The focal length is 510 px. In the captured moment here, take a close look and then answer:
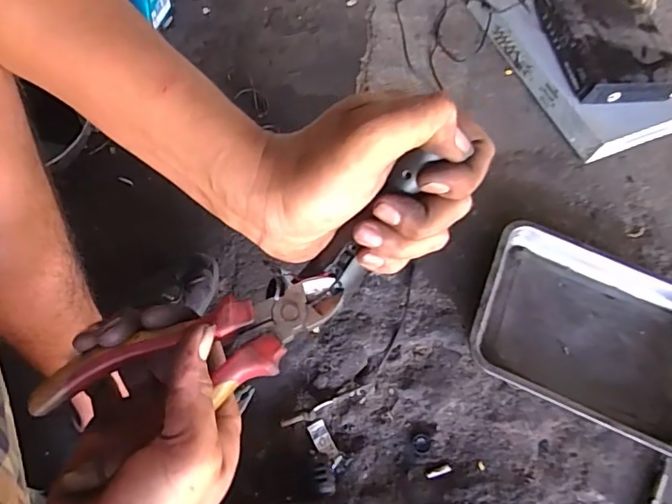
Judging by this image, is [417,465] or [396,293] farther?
[396,293]

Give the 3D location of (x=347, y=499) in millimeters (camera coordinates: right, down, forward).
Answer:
(14, 330, 688)

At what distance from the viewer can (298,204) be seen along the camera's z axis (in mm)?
246

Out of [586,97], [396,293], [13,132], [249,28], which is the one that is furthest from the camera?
[249,28]

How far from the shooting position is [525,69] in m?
1.013

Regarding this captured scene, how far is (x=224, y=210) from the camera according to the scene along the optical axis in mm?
274

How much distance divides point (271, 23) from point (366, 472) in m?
0.842

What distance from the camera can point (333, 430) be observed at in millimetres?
727

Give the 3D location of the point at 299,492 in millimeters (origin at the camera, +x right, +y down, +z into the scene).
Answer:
(-50, 319, 681)

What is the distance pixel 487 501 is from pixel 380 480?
5.69 inches

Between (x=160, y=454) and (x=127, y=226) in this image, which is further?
(x=127, y=226)

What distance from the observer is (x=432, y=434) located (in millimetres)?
742

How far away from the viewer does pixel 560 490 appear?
722mm

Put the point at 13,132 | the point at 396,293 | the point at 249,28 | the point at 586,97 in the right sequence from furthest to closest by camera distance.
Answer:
the point at 249,28 → the point at 586,97 → the point at 396,293 → the point at 13,132

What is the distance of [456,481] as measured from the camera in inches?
28.15

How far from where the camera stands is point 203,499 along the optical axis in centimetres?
24.1

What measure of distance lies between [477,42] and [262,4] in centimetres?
44.5

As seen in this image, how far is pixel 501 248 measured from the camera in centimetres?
82.0

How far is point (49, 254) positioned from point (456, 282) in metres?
0.614

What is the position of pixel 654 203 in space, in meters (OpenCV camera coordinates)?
(0.565, -0.087, 0.946)

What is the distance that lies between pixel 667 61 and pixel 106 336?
1048 millimetres

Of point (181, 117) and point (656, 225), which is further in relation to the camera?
point (656, 225)

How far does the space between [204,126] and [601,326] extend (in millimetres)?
768
